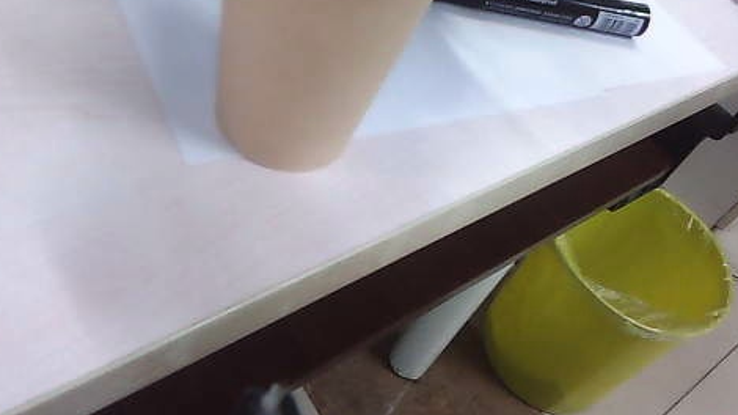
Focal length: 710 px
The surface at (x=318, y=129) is 2.4 cm above the table.
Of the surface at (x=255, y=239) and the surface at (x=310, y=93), the surface at (x=255, y=239) is lower.
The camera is 18.6 cm above the table.
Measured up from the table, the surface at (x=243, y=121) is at 1.5 cm.
